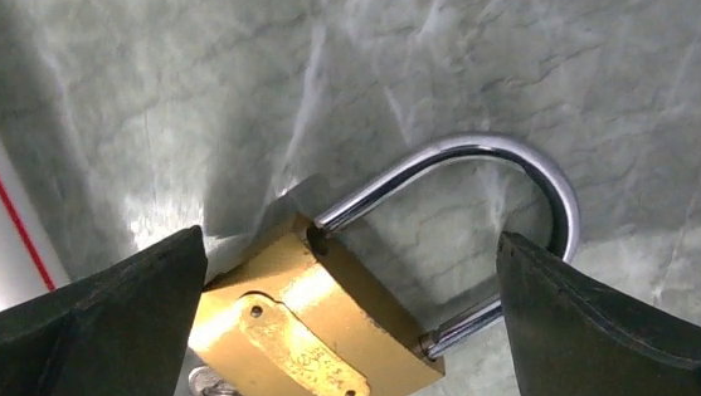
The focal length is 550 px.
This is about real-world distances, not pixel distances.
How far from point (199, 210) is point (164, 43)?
4.7cm

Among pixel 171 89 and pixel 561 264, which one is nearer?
pixel 561 264

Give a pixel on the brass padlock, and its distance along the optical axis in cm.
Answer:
(311, 346), 15.0 cm

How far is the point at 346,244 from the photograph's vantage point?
0.513 ft

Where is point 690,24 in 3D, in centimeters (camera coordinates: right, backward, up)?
(7.7, -11.9, 4.0)

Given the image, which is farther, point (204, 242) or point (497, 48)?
point (204, 242)

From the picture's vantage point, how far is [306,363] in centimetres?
15.3

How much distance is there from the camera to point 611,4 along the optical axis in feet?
0.390

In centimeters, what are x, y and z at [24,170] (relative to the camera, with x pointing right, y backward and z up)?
(-9.1, -15.4, 0.8)

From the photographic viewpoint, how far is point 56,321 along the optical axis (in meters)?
0.086

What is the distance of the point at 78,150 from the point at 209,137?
0.037m

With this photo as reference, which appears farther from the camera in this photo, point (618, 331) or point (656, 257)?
point (656, 257)

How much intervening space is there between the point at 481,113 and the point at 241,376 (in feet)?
0.323

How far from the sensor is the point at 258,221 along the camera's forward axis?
0.156 metres

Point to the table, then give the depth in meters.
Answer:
(532,38), 0.124 meters

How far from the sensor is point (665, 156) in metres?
0.135

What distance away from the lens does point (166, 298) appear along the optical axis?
0.408 ft

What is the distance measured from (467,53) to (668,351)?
8.1 cm

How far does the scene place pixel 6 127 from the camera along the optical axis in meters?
0.148
